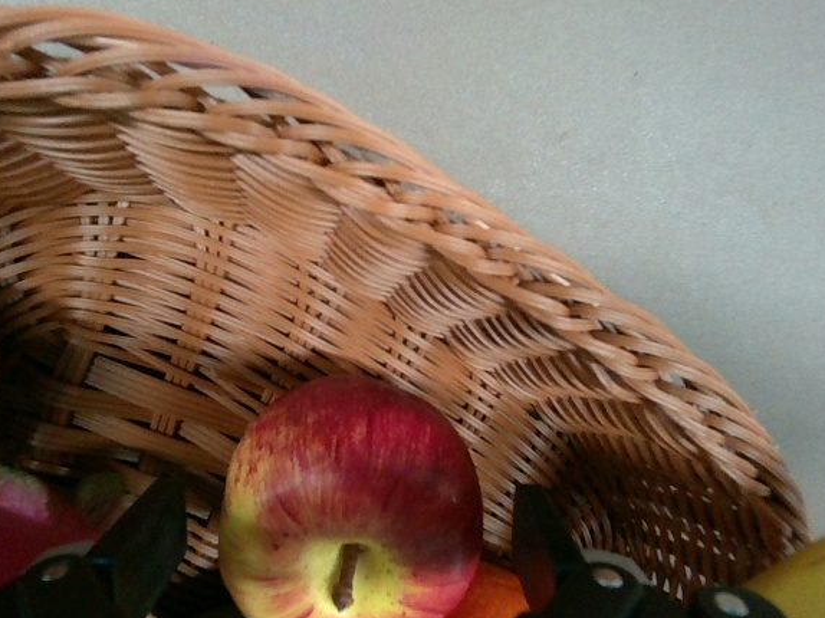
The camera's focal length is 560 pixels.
1. Which side of the orange fruit @ x=493, y=601 would I tap, left or right as seen in the image, to move it closer to the apple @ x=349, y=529?
right
2. Suppose the orange fruit @ x=493, y=601 is slid to the right in the camera's view while the gripper stays still. Relative to the gripper, is the orange fruit @ x=493, y=601 moving toward it or away from it?
away from it
